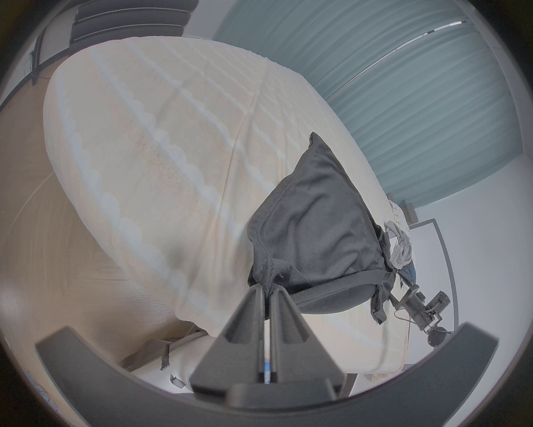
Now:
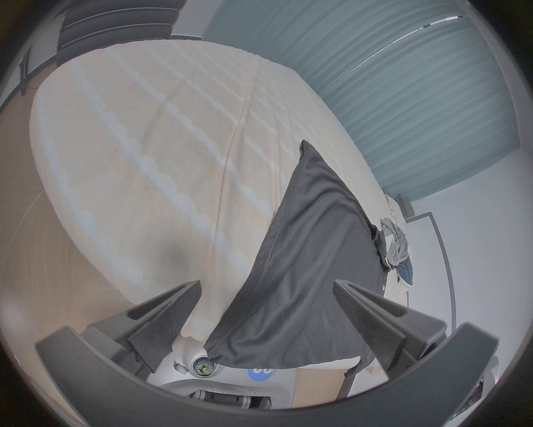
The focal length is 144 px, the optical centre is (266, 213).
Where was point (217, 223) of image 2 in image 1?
[223, 195]
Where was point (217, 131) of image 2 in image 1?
[228, 117]
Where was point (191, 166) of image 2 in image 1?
[201, 142]
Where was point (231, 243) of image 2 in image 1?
[235, 215]
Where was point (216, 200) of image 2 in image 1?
[223, 174]
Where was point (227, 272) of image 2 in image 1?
[230, 244]
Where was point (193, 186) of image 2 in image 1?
[203, 159]
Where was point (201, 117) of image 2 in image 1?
[213, 103]
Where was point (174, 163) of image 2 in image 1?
[186, 137]
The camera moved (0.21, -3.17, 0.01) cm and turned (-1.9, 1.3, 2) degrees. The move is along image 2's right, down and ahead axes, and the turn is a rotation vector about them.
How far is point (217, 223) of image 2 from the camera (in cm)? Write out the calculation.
In image 1: (223, 195)
Lens distortion: small
With the camera's turn undone = (223, 195) rotated by (1.9, -1.3, -2) degrees = (219, 192)
Shift in y = 192 - 223 = -31 px
Pixels from centre = 192 - 213 = -21 px
Depth = (focal length * move down - pixels from centre * move ahead) / shift = (144 * (-3.17) - (-21) * 0.01) / (-31) = (-456.48 - (-0.21)) / (-31) = -456.27 / (-31) = 14.7 cm
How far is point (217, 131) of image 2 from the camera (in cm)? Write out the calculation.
In image 1: (228, 117)
Lens distortion: too large to triangulate
Estimated depth ≈ 17.6 cm
